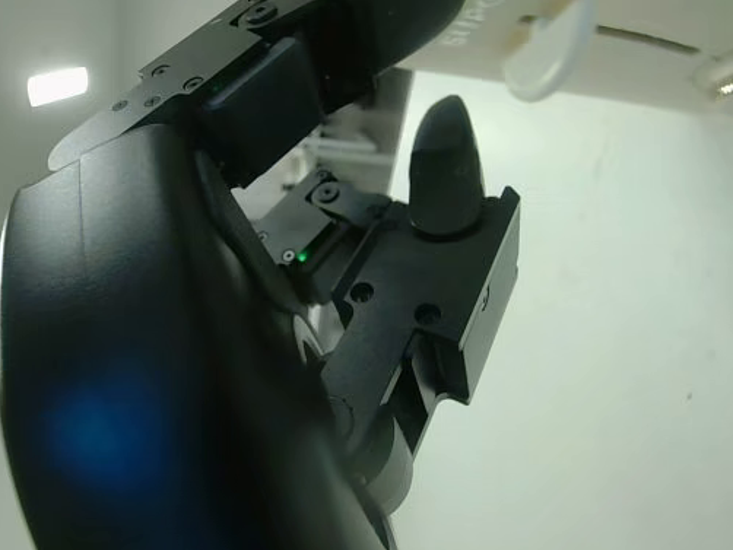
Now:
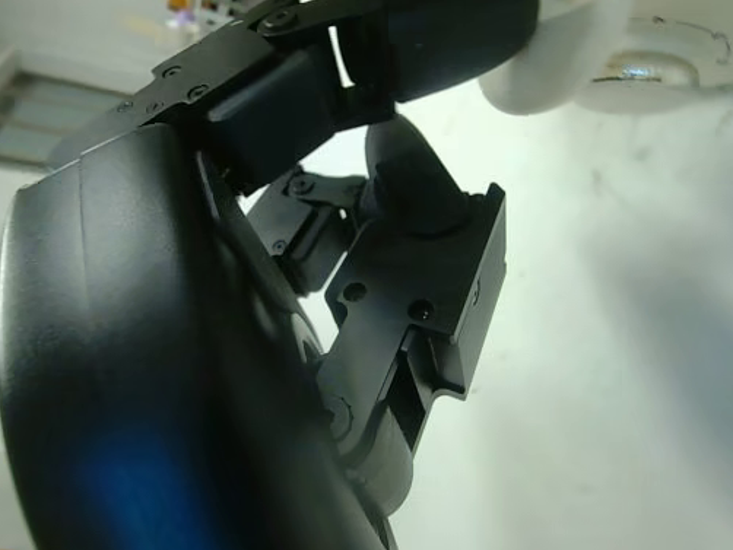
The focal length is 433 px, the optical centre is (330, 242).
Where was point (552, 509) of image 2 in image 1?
out of view
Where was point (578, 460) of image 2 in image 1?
out of view
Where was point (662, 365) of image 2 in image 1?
out of view
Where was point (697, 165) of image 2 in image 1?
out of view
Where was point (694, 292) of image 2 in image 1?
out of view
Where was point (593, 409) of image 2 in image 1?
out of view
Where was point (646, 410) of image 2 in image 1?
out of view
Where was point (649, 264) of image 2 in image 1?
out of view
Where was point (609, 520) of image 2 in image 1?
out of view
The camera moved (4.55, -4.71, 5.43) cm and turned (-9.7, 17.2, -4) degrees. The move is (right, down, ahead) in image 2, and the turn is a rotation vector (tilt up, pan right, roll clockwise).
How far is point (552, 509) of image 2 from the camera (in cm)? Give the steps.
Same point in image 1: out of view, so can't triangulate
Depth ≈ 15.1 cm
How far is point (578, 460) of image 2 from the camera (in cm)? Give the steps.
Same point in image 1: out of view, so can't triangulate
Depth ≈ 14.3 cm
